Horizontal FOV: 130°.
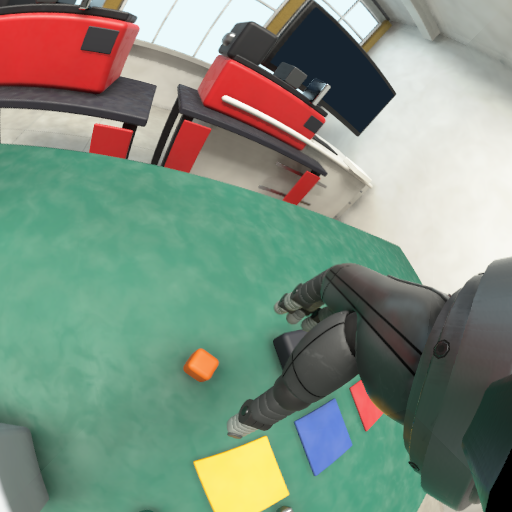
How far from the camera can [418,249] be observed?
6.249 ft

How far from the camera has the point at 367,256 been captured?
2.615 feet

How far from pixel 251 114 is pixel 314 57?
0.766m

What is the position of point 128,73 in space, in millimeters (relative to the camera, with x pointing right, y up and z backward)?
(-1623, 2323, -1881)

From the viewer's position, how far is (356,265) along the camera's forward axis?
10.2cm

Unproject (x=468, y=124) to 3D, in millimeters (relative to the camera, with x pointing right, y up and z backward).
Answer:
(2248, 1391, -1328)

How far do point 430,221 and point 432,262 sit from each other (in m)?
0.417

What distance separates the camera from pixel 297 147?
1462 millimetres

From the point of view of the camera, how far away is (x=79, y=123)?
1411mm

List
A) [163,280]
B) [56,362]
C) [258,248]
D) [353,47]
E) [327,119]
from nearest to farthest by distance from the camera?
1. [56,362]
2. [163,280]
3. [258,248]
4. [353,47]
5. [327,119]

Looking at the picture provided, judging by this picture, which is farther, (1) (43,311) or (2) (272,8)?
(2) (272,8)

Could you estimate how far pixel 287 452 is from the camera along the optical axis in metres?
0.218

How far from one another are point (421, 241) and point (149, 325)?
2.461 meters

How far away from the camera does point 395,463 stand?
26.5cm

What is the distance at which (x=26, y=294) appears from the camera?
0.161 metres

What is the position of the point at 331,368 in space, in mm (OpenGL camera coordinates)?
(25, -38, -67)

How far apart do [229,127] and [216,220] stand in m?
0.898

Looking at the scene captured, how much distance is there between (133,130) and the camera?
2.223 feet

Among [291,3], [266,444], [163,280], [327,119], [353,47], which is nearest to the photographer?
[266,444]

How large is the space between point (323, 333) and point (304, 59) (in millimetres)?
1850

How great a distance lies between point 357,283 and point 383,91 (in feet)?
7.832

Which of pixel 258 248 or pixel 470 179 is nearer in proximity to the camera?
pixel 258 248

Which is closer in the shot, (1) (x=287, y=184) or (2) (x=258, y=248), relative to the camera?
(2) (x=258, y=248)
